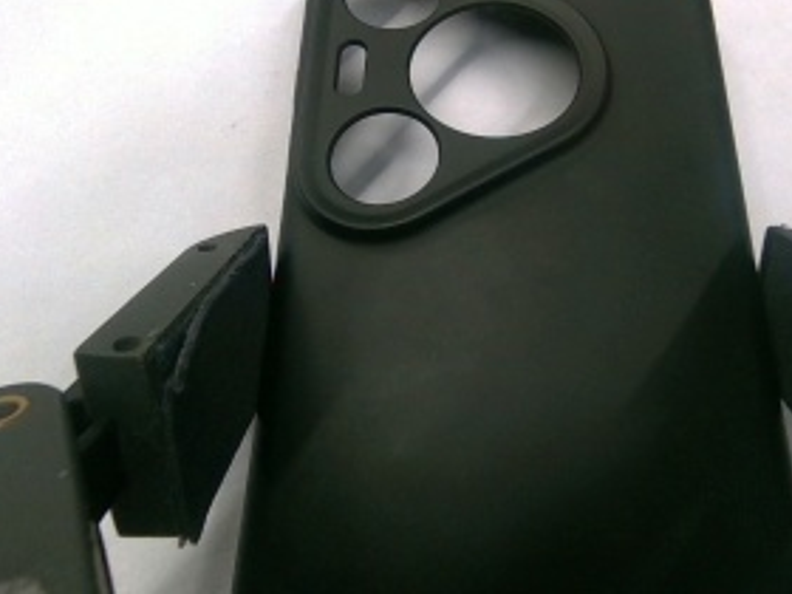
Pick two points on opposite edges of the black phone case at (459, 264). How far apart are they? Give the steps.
Actual size ≈ 6.9 cm
Opposite edges: (279, 262), (754, 268)
Apparent size = √((754 − 279)² + (268 − 262)²) = 475 px
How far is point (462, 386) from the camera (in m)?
0.082
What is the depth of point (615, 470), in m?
0.078
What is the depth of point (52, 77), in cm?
12.3
